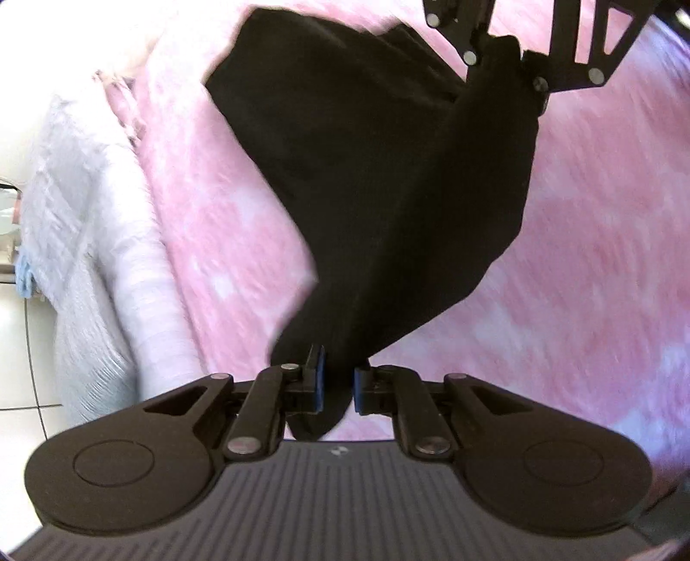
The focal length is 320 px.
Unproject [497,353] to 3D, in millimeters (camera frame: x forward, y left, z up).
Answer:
(274, -144, -62)

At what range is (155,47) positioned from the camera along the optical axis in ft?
2.51

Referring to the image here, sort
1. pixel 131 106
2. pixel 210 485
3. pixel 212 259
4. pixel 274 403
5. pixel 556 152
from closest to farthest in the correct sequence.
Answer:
pixel 210 485 → pixel 274 403 → pixel 556 152 → pixel 212 259 → pixel 131 106

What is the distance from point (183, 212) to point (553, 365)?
0.64 meters

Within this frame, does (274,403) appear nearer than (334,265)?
Yes

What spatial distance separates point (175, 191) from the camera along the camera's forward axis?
1.947ft

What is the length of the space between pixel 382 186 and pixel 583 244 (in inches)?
8.21

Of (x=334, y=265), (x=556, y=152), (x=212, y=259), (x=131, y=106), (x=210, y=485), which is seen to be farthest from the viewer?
(x=131, y=106)

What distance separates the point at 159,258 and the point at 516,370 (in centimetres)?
54.6

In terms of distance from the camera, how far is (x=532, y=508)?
41mm

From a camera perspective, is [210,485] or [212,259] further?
[212,259]

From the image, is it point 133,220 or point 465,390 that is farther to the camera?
point 133,220

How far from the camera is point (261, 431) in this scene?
0.229 feet

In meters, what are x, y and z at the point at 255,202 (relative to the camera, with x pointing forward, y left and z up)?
(0.445, 0.126, 0.122)

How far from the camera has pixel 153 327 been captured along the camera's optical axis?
430 mm

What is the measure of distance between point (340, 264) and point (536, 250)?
0.20 m

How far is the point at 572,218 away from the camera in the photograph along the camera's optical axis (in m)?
0.24

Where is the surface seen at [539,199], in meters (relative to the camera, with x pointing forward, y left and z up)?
(0.258, -0.186, 0.083)

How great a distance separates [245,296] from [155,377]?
18.1 cm

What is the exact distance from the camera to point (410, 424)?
73mm

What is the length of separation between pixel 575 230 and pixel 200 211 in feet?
1.84

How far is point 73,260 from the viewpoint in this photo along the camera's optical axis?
2.095ft

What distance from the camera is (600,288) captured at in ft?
0.75
